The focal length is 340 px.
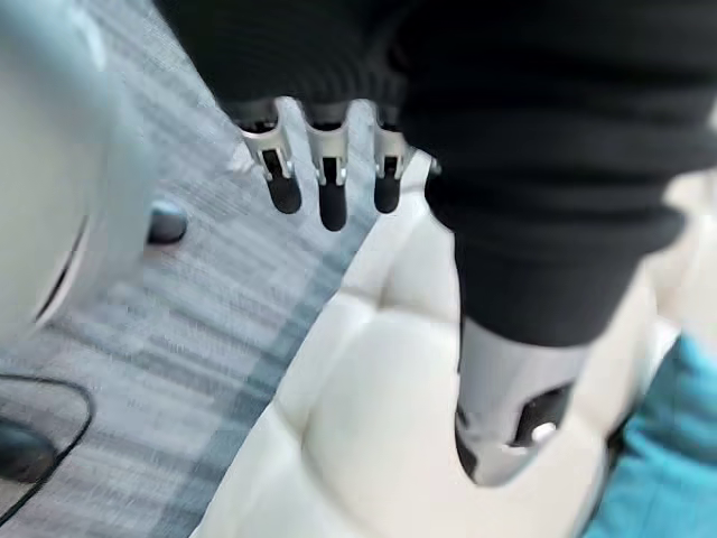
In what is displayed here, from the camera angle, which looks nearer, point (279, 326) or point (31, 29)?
point (31, 29)

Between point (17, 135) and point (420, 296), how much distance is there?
33.0cm

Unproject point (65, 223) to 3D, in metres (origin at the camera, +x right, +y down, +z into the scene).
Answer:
(-0.165, -0.030, 0.184)

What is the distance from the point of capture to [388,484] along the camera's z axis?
299mm

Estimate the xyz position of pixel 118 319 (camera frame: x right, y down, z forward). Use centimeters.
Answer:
(-38.8, 6.5, 52.5)

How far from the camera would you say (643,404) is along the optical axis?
0.406 meters

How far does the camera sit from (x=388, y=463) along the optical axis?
0.306m

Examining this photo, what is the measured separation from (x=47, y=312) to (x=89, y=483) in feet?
1.505

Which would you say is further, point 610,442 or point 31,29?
point 610,442

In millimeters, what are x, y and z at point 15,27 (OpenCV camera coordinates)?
(-145, -102, 133)

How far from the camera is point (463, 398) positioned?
0.080 metres

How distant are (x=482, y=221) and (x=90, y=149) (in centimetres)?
21.8

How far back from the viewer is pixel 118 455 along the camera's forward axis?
1.721 ft

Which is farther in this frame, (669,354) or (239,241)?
(239,241)

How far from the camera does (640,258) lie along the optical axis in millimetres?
53

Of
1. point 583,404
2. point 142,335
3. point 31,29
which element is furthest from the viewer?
point 142,335

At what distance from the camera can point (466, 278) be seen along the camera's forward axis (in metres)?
0.065

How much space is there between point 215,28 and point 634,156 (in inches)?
2.77

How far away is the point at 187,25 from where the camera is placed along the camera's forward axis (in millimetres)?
62

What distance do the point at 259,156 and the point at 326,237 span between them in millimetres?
532

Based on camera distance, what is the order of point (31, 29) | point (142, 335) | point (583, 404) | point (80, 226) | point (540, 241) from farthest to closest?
1. point (142, 335)
2. point (583, 404)
3. point (80, 226)
4. point (31, 29)
5. point (540, 241)

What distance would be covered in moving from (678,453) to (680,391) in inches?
2.56

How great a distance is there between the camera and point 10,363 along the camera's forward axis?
466mm
